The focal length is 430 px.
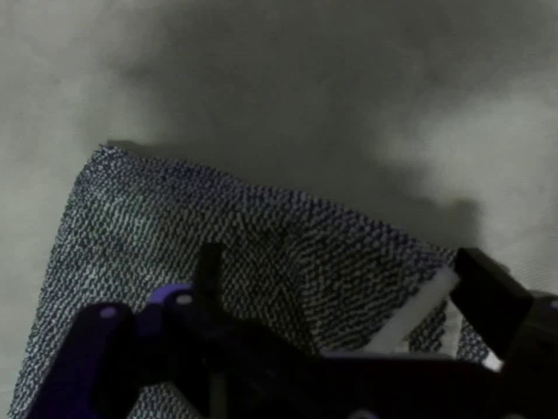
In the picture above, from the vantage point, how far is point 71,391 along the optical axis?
80 millimetres

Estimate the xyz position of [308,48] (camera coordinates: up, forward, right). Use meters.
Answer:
(0.093, 0.248, 0.017)

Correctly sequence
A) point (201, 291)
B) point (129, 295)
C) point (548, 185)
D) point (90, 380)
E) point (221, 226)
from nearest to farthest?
1. point (90, 380)
2. point (201, 291)
3. point (221, 226)
4. point (129, 295)
5. point (548, 185)

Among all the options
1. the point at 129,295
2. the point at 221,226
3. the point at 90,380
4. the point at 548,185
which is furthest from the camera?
the point at 548,185

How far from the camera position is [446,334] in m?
0.189

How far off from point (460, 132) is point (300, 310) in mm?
134

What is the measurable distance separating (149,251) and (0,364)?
11.9cm

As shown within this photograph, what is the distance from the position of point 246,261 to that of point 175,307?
77 mm

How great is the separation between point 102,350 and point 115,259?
0.115 meters

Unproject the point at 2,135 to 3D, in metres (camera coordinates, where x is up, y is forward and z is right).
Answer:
(0.044, 0.247, -0.164)

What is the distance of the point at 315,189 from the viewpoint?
0.237m

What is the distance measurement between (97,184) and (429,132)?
0.177m

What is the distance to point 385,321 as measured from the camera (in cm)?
15.9

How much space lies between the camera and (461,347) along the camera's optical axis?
0.201 m

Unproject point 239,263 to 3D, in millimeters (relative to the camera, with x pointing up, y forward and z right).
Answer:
(-24, 187, -18)

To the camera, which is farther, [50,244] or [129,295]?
[50,244]

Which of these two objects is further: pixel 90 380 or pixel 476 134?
pixel 476 134

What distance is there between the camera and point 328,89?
0.245m

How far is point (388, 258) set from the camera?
0.511 feet

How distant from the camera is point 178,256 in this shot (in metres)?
0.193

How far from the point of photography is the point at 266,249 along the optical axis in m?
0.179

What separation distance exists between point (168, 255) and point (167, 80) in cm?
11.2
